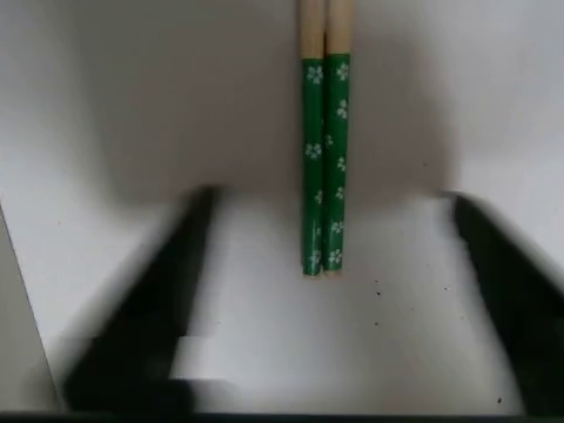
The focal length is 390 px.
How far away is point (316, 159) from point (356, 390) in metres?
0.114

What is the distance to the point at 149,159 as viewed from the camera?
12.4cm

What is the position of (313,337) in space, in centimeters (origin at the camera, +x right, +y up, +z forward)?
(1.3, -5.2, 15.9)

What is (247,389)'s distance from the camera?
174 mm

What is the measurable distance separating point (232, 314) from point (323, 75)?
0.316 ft

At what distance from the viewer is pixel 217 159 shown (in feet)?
0.407

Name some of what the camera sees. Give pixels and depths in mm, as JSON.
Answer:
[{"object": "chopsticks", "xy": [324, 153], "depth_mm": 120}]

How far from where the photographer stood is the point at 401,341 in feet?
0.523

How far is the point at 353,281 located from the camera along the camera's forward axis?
145 mm

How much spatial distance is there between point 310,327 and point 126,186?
8.8cm

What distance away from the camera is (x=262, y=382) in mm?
171

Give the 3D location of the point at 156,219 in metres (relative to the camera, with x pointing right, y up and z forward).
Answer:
(-0.042, -0.003, 0.134)

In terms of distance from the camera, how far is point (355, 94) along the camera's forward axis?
0.372 ft

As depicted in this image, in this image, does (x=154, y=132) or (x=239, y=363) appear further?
(x=239, y=363)

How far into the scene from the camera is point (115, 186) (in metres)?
0.129

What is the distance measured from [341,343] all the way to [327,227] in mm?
60
